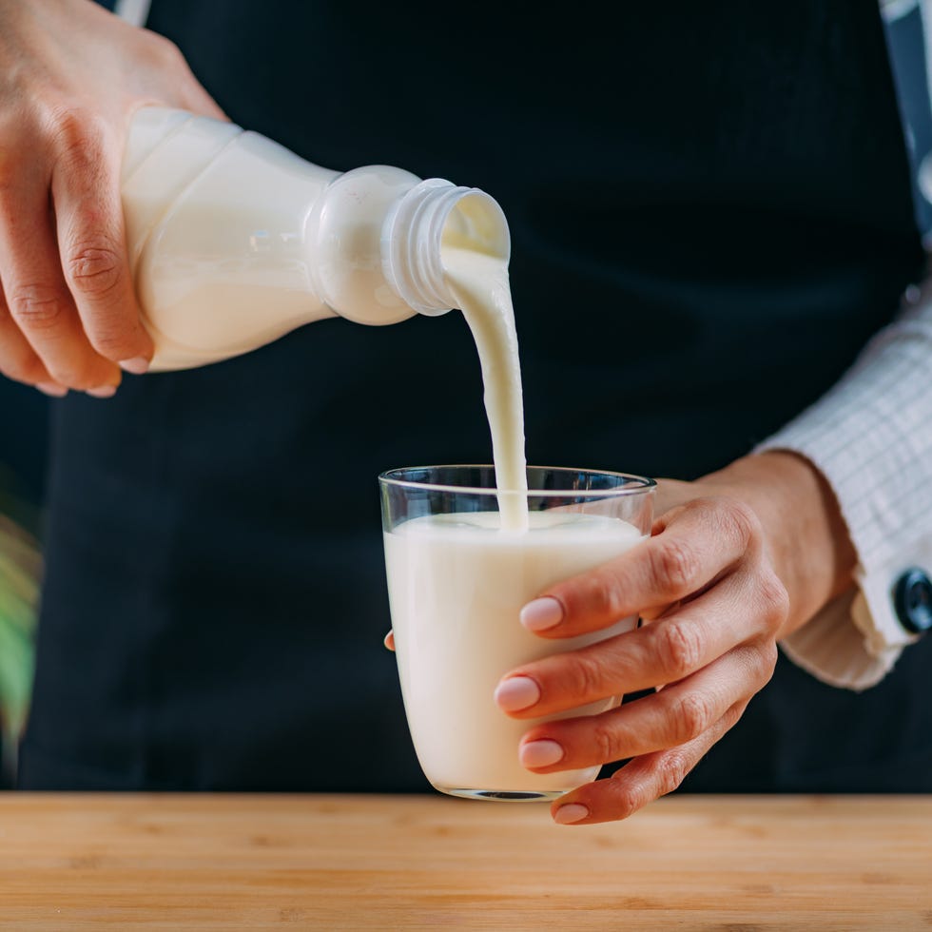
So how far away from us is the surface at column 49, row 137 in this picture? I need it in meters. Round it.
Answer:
0.56 m
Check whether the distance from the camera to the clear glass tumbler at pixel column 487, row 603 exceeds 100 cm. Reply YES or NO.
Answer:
NO
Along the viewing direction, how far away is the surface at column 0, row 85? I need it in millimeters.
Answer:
571 mm
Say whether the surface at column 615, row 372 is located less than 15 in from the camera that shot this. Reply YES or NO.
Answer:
NO
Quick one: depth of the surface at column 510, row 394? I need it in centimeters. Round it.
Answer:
55 cm
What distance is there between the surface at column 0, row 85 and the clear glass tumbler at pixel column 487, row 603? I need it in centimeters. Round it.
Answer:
22 cm
